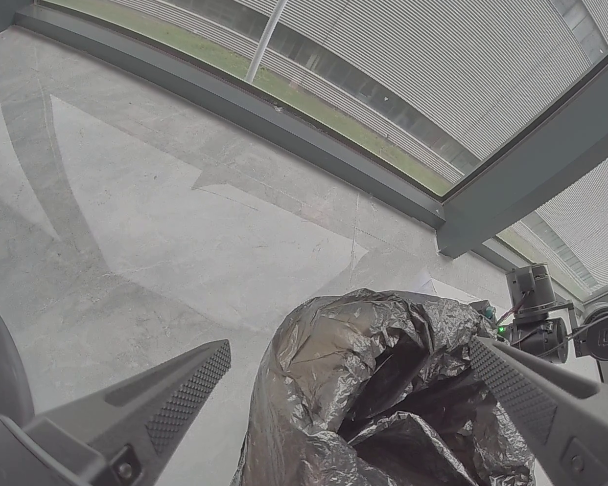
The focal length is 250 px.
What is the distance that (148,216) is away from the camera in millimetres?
347

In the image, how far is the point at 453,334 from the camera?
0.162 m

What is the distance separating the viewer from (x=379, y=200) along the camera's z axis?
0.586 m

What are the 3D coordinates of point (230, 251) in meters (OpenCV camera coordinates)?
(-0.111, 0.013, 0.380)

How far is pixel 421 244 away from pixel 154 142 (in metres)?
0.612

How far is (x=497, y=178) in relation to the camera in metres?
0.470

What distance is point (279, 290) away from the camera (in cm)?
38.4

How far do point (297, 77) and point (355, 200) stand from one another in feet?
0.983

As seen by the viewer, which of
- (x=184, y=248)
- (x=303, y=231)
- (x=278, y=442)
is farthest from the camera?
(x=303, y=231)

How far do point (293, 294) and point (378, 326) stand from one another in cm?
26.2

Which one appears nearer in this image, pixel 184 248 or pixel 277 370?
pixel 277 370

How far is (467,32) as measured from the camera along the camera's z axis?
0.309 m

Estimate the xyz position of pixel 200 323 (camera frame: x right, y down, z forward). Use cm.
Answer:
(-13.5, 10.5, 31.8)

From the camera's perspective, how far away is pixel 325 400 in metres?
0.109

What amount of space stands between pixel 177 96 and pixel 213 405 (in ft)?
1.853

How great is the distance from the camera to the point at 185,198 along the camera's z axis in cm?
38.5

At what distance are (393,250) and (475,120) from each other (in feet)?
1.174

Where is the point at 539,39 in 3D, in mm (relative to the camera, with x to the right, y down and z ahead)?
(446, -396, 259)

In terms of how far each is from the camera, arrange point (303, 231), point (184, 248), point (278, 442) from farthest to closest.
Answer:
point (303, 231) > point (184, 248) > point (278, 442)

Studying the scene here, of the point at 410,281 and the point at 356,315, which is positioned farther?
the point at 410,281

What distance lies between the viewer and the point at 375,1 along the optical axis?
31.7 centimetres

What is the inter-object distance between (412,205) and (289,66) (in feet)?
1.426
